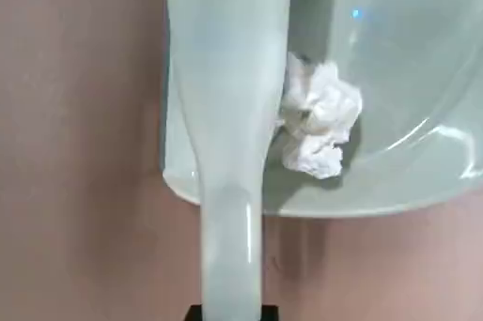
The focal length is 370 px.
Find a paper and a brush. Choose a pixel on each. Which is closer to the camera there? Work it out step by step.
Paper: at (319, 117), depth ~ 17.0 cm
Brush: at (229, 156), depth ~ 12.6 cm
Compare the depths: 12.6 < 17.0
Closer to the camera: brush
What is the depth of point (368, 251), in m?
0.24
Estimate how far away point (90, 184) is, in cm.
19.4
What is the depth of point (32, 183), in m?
0.19
